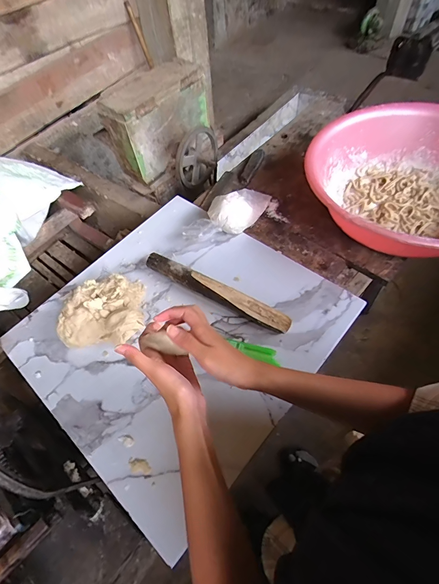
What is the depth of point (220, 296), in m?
0.579
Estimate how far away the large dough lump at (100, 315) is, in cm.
58.2
